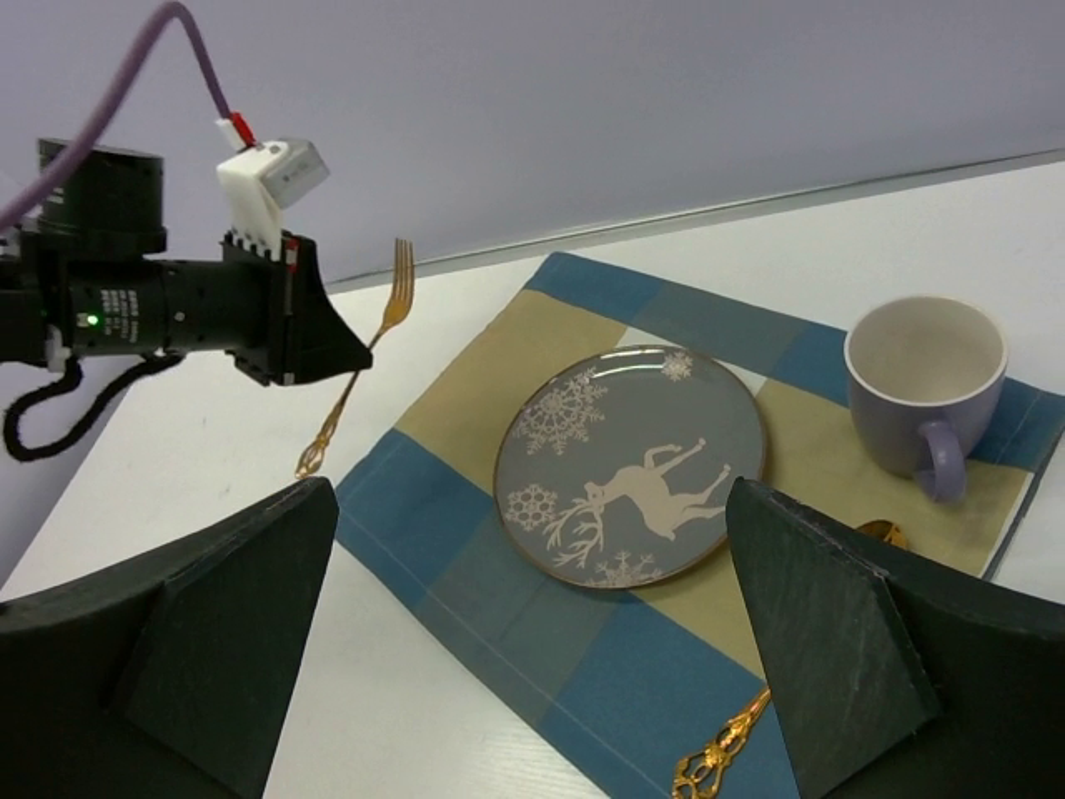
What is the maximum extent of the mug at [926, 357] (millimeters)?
Best guess, 113 millimeters.
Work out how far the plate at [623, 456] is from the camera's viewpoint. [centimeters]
51.5 centimeters.
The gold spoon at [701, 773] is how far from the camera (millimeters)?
That's 372 millimeters.
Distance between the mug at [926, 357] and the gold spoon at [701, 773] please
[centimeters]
Somewhere around 28.3 centimeters.
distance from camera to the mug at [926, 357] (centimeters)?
Estimated at 40.1 centimeters.
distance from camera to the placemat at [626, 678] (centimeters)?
Maybe 41.8 centimeters.
